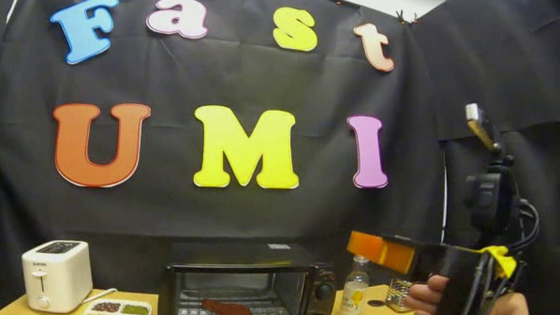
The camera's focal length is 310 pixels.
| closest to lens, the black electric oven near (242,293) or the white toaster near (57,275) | white toaster |
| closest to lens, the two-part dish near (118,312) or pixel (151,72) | two-part dish near (118,312) |
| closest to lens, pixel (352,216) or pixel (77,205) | pixel (77,205) |
